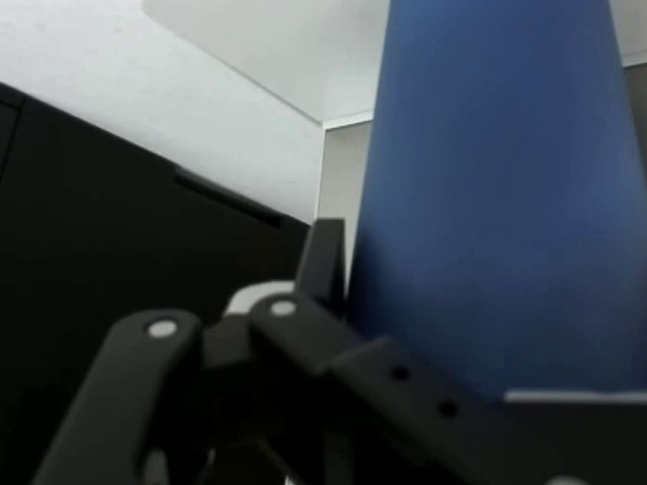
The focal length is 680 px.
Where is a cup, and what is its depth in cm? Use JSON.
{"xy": [503, 114], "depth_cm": 14.3}
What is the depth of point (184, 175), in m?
0.387
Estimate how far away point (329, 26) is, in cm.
20.7
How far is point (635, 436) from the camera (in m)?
0.090
